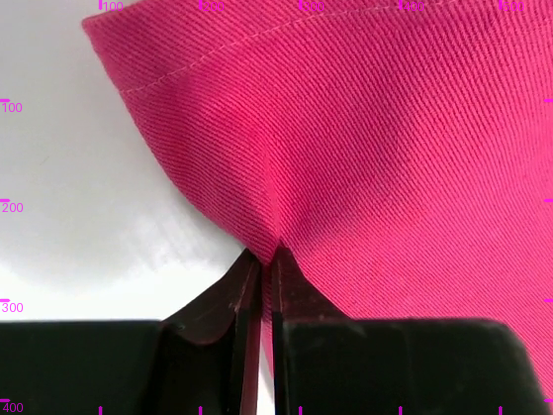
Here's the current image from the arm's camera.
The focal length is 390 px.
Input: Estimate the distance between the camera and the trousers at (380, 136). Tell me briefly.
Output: It's 14.1cm away.
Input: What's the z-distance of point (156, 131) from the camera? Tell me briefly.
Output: I'd estimate 13.0cm.
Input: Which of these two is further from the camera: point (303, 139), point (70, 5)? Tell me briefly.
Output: Point (303, 139) is more distant.
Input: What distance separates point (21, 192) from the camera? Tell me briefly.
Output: About 12.7cm.
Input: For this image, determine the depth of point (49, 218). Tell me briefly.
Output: Roughly 13.2cm from the viewpoint.
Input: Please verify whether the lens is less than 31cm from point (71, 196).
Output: Yes.
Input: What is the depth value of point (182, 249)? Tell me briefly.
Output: Roughly 14.5cm from the viewpoint.
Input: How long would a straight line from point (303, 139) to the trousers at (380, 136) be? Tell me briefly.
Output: Around 2.8cm, point to point.
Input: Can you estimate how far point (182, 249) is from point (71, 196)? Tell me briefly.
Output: About 4.2cm apart.
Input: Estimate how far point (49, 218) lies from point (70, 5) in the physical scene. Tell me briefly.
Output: Estimated: 6.8cm.
